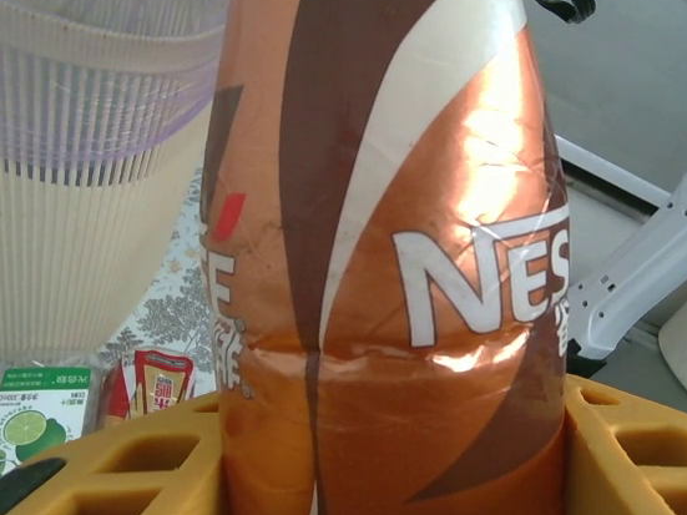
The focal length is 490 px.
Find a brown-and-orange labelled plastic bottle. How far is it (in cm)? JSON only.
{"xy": [383, 207], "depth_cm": 5.8}
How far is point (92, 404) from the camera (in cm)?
34.8
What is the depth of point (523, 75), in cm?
6.4
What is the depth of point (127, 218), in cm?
34.3
